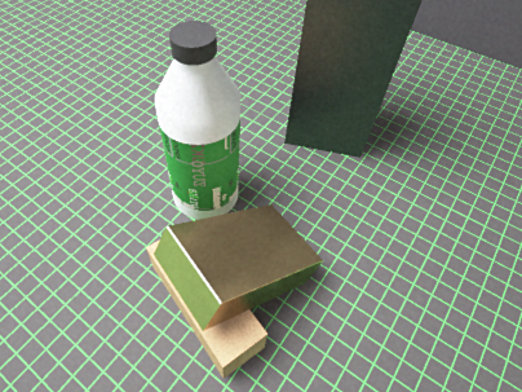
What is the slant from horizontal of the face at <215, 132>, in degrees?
approximately 90 deg
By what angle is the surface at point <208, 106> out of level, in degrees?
approximately 61 deg
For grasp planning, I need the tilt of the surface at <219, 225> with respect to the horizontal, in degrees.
approximately 30 deg
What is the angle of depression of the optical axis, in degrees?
approximately 54 deg
